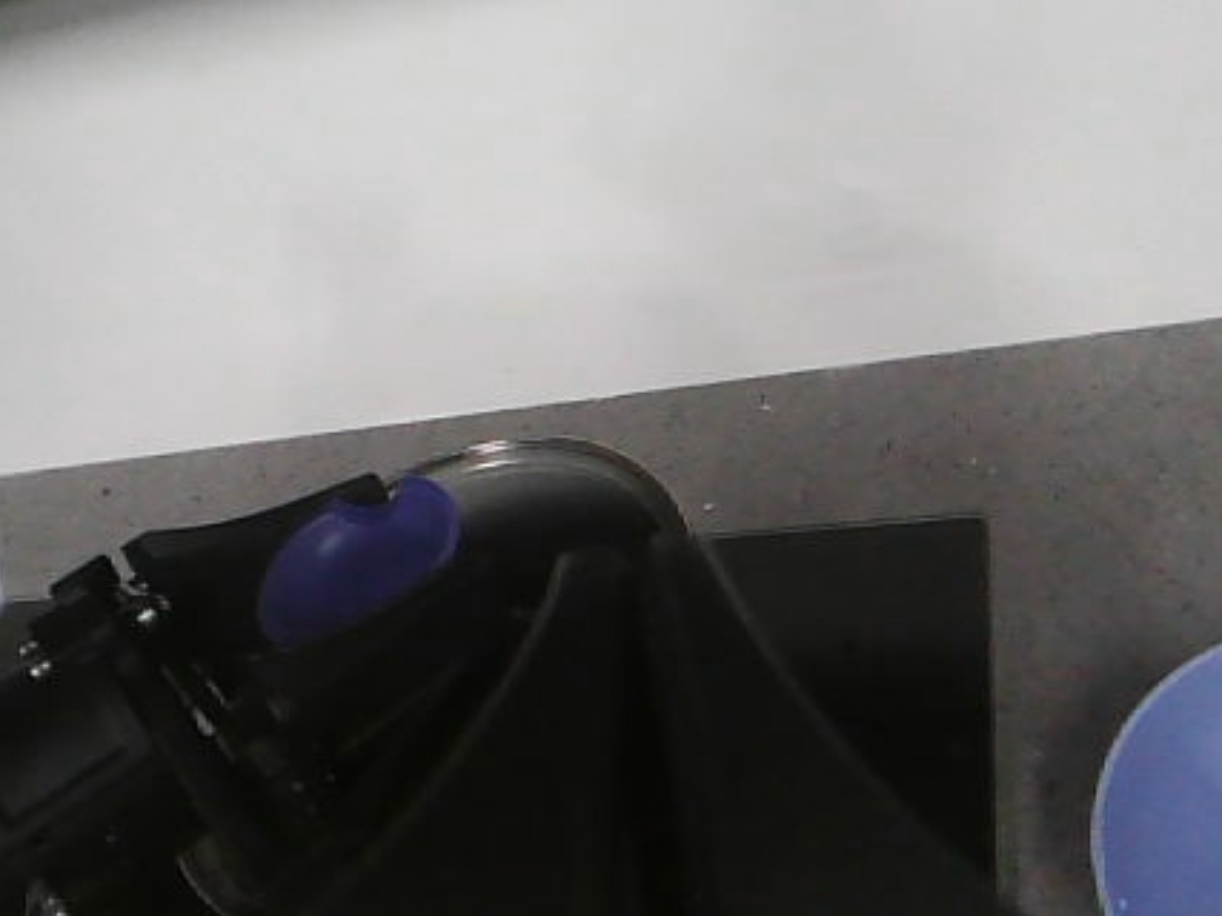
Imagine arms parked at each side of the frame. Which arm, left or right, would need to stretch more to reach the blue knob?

right

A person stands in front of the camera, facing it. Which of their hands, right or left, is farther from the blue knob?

left

